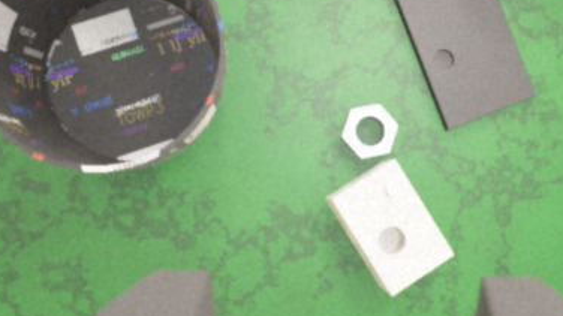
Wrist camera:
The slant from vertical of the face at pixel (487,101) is 90 deg.
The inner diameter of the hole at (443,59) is 1.5 cm.
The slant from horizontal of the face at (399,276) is 0 deg.
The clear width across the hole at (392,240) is 1.8 cm.
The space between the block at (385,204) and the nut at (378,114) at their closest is 0.5 cm.
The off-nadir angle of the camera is 3 deg.
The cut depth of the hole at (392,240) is 2.2 cm.
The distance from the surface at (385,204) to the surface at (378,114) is 6.4 cm.
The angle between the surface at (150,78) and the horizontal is 0 deg.
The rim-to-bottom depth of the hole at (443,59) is 0.5 cm.
